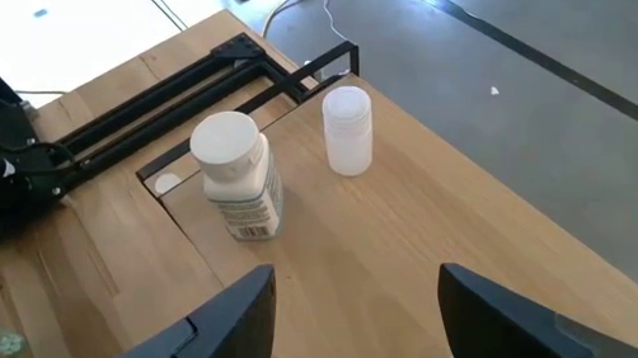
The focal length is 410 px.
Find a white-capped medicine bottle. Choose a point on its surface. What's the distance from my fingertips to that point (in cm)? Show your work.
Where the fingertips would meet: at (364, 280), depth ≈ 10.9 cm
White-capped medicine bottle: at (230, 147), depth ≈ 22.9 cm
Forward = object depth − fingertip depth = 22.9 − 10.9 = 12.0 cm
Right of the fingertips ≈ -6.3 cm
Down from the fingertips ≈ -5.3 cm
Distance = √(forward² + right² + down²) = √(12.0² + (-6.3)² + (-5.3)²) = 14.6 cm
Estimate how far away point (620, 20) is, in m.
1.805
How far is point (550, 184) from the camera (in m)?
1.409
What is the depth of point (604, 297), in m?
0.247
